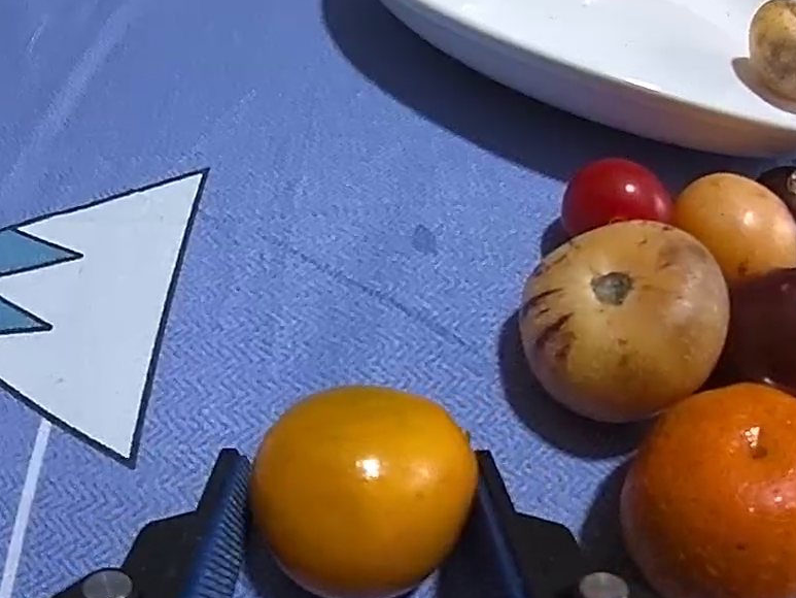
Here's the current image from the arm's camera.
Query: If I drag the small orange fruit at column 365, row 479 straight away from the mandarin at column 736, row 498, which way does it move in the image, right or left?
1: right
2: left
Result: 2
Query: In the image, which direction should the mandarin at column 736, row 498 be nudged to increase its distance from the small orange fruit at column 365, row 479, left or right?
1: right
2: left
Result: 1
